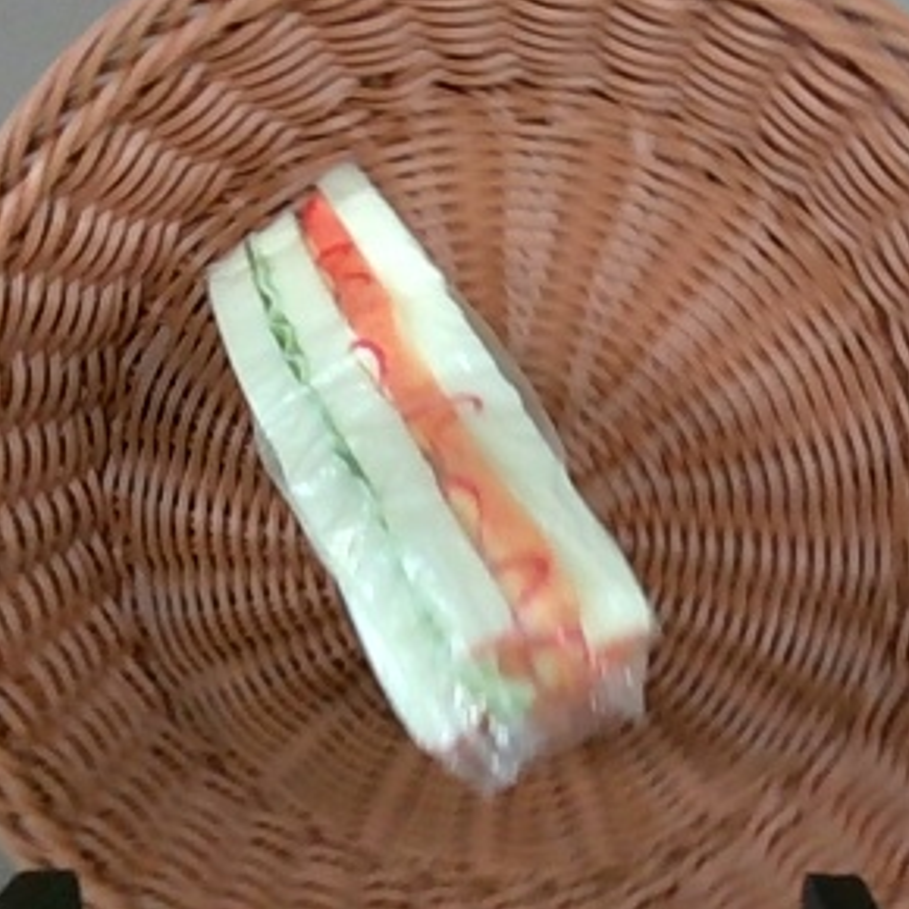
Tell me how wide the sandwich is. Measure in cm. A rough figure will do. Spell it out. five centimetres
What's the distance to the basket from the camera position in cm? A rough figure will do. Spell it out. thirty-two centimetres
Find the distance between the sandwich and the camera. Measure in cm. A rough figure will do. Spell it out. twenty-three centimetres
